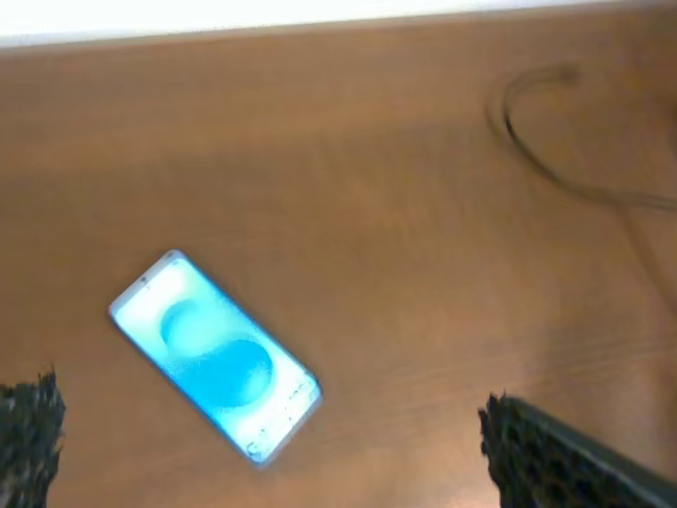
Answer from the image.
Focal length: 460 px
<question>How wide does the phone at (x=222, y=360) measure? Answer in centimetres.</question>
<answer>7 cm</answer>
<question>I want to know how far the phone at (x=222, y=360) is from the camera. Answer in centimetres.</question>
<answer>35 cm</answer>
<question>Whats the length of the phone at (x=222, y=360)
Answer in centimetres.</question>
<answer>17 cm</answer>
